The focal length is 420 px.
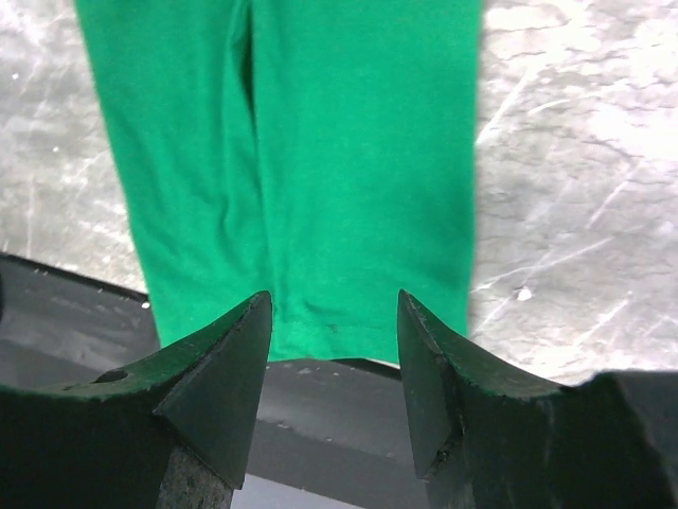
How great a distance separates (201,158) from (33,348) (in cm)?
20.1

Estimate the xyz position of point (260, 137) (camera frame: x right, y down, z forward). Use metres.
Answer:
(-0.048, -0.063, 0.229)

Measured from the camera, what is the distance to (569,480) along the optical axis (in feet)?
0.130

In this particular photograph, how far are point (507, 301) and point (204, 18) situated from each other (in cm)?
22.9

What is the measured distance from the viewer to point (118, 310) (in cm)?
28.4

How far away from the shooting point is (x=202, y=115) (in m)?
0.230

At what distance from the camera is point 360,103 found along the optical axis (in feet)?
0.718

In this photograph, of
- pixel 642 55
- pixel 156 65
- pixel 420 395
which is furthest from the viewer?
pixel 156 65

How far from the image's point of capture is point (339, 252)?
0.247 metres

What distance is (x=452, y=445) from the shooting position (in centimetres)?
7.2

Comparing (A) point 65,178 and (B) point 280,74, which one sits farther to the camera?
(A) point 65,178

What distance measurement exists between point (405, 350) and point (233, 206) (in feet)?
0.511

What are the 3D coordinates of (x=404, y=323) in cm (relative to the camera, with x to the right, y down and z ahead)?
(1.7, 2.2, 12.9)

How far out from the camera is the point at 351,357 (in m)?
0.274

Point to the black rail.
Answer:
(64, 308)

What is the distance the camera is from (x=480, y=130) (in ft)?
0.716

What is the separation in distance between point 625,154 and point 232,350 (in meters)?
0.217

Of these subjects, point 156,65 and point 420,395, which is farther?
point 156,65
